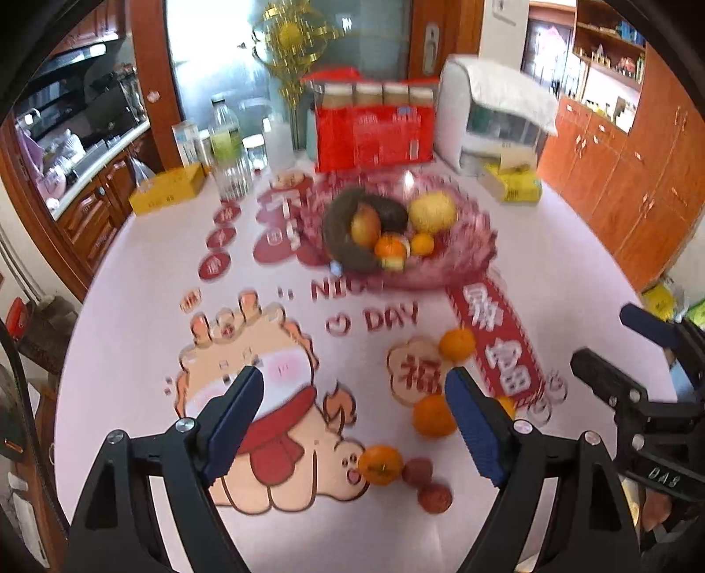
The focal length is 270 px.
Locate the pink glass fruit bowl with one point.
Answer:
(467, 260)

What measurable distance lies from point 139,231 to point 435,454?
65.6cm

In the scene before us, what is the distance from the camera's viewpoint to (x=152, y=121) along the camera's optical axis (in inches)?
17.42

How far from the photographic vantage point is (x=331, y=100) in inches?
16.12

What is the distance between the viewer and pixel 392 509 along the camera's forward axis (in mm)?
197

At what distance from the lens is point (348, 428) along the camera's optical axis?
24.8 centimetres

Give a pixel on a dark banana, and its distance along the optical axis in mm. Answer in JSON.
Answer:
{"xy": [339, 238], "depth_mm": 293}

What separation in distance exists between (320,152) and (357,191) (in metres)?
0.24

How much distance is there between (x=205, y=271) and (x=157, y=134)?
497mm

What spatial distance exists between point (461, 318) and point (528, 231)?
0.30 metres

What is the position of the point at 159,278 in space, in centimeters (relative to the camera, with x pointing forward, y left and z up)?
(36.2, 31.3, 3.3)

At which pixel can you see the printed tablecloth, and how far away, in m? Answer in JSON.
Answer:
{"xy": [132, 334], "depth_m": 0.298}

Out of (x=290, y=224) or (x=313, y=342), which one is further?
(x=290, y=224)

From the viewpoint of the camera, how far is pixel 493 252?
30.4cm

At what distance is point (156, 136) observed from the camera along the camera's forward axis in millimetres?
479

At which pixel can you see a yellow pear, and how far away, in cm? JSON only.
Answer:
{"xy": [432, 213], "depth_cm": 34.9}

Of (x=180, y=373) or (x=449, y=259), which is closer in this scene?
(x=180, y=373)

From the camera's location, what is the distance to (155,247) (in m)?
0.41

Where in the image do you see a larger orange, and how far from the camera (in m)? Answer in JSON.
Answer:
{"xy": [433, 415], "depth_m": 0.224}

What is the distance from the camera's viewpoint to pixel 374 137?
1.597 feet

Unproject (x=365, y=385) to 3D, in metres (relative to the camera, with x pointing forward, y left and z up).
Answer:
(0.277, -0.015, -0.091)

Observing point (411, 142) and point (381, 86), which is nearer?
point (381, 86)

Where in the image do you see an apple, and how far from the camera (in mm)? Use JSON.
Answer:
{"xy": [365, 224], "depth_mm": 338}
